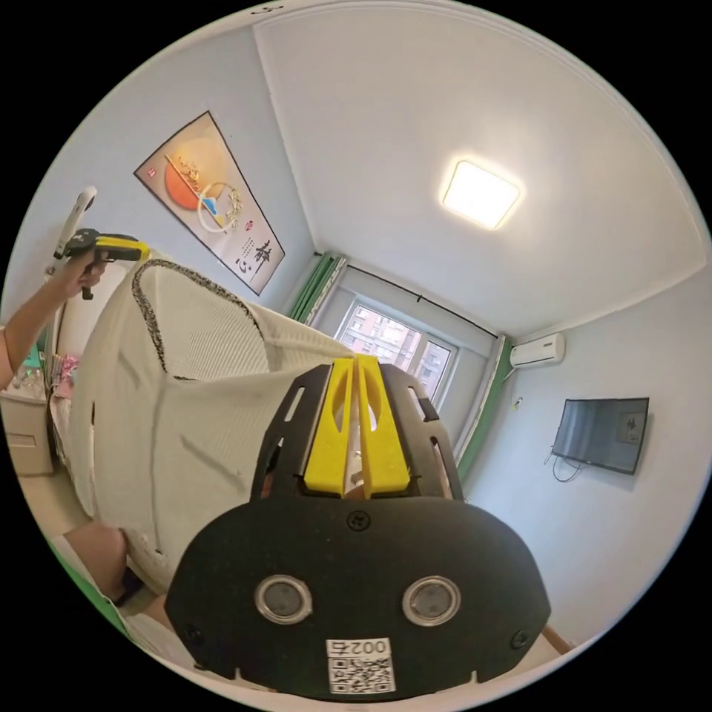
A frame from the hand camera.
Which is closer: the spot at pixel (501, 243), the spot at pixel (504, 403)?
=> The spot at pixel (501, 243)
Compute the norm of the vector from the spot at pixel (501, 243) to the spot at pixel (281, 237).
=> 2.42 m
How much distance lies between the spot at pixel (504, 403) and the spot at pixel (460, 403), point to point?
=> 0.70 m
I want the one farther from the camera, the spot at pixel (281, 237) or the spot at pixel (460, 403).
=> The spot at pixel (460, 403)
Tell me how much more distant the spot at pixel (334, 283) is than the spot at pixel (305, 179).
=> 1.20 m
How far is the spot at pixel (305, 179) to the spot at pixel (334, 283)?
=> 1.52 m
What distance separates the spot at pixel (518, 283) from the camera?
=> 1.77 m
